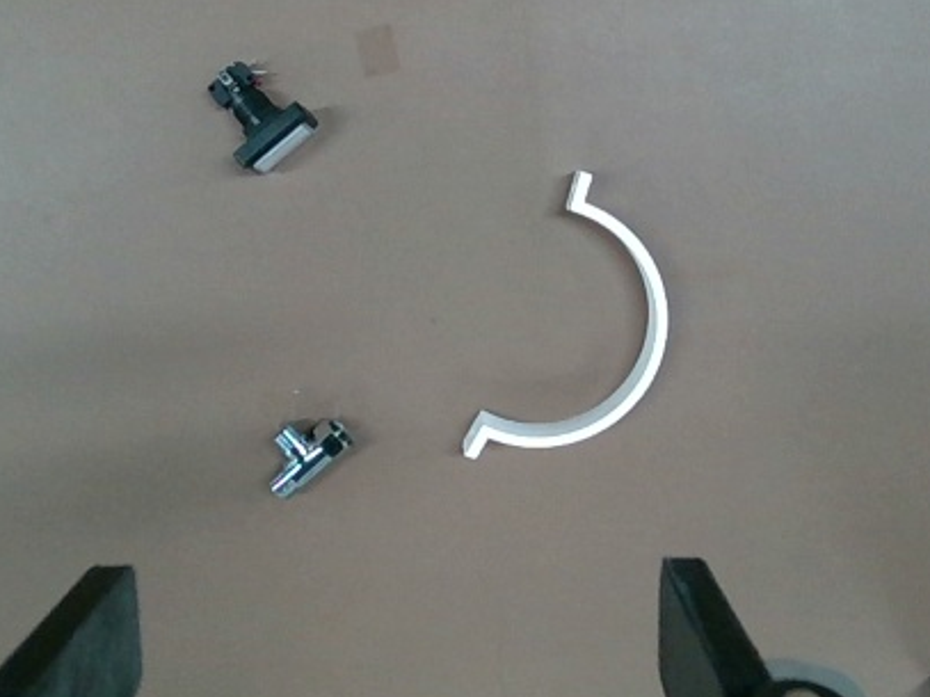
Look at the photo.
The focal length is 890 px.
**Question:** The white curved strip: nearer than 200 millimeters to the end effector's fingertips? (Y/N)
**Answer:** N.

